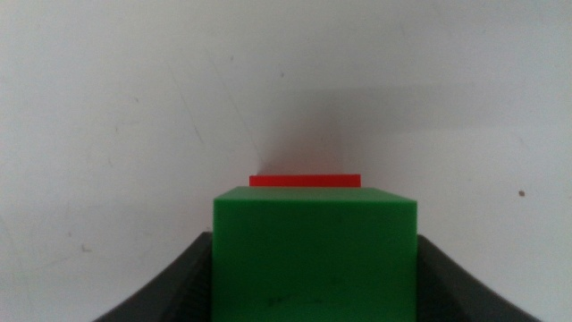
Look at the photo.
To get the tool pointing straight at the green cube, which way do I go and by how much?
Shift 1 mm to the right and 18 mm up.
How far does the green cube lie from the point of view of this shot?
That's 99 mm.
